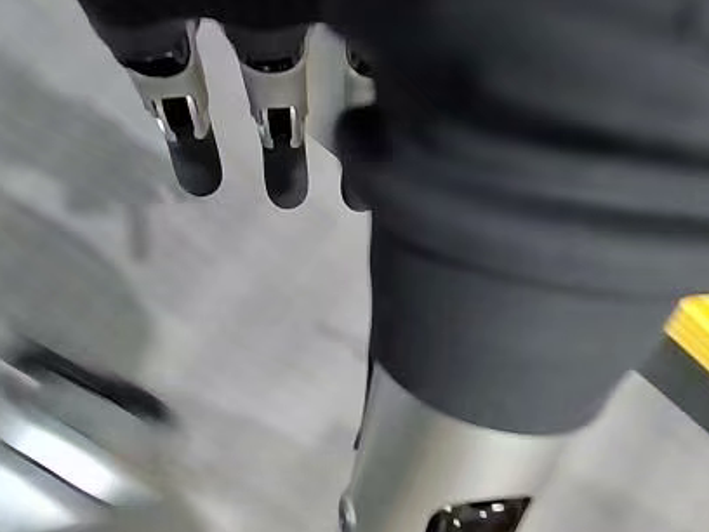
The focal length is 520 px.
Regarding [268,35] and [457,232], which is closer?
[457,232]

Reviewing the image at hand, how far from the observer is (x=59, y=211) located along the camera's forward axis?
52.9 cm

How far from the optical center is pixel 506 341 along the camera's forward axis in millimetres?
63

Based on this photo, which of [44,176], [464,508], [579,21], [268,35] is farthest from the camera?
[44,176]

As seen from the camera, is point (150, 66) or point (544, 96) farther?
point (150, 66)

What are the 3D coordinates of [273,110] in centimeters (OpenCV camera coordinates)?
(-2.6, -5.0, 17.9)

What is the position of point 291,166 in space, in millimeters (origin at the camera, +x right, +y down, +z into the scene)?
(-23, -36, 200)

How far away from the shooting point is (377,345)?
0.079 meters

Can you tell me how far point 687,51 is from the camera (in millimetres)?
51

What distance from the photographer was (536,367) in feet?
0.211

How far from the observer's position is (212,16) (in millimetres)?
105

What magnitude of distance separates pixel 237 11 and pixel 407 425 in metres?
0.078

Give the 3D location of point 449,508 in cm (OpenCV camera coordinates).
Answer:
(1.6, 4.0, 8.2)

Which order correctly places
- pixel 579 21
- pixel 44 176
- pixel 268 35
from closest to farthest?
1. pixel 579 21
2. pixel 268 35
3. pixel 44 176

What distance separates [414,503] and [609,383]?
37mm

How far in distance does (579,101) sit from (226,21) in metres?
0.075

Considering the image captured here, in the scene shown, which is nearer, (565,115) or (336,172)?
(565,115)

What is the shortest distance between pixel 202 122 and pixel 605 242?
0.488ft

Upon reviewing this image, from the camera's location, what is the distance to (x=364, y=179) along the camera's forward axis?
67 mm

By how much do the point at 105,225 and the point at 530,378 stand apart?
1.798ft

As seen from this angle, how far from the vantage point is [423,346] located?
69 mm

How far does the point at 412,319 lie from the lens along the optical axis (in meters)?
0.069
